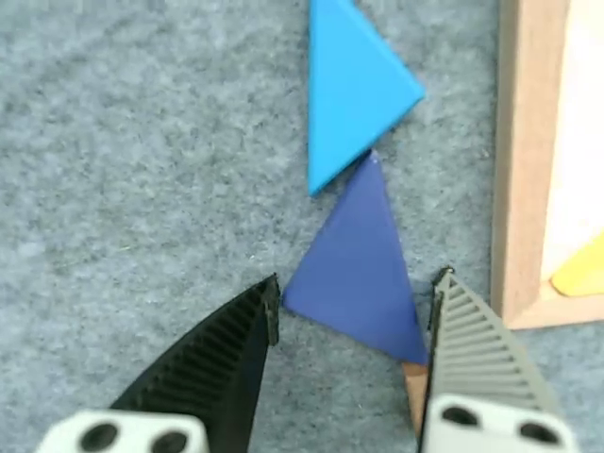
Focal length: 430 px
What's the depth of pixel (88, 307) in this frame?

5.0 in

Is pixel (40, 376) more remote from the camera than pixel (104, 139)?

yep

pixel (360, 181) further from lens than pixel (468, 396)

yep

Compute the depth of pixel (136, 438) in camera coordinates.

2.8 in

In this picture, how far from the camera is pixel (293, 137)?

4.1 in

